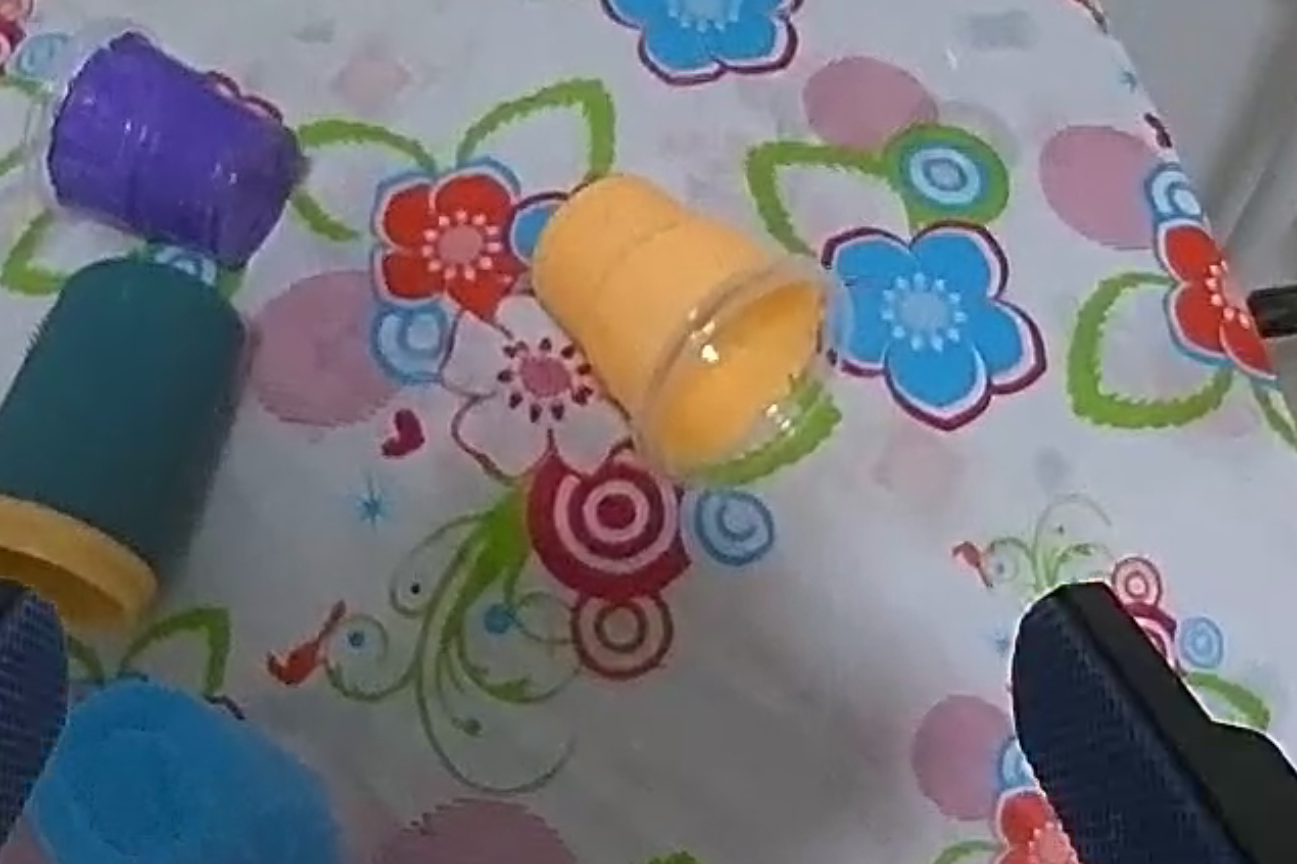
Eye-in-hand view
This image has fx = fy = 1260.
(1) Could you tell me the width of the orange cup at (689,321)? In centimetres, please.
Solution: 6.2 cm
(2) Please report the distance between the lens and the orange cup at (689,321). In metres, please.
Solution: 0.343 m
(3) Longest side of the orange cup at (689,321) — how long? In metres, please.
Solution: 0.101 m
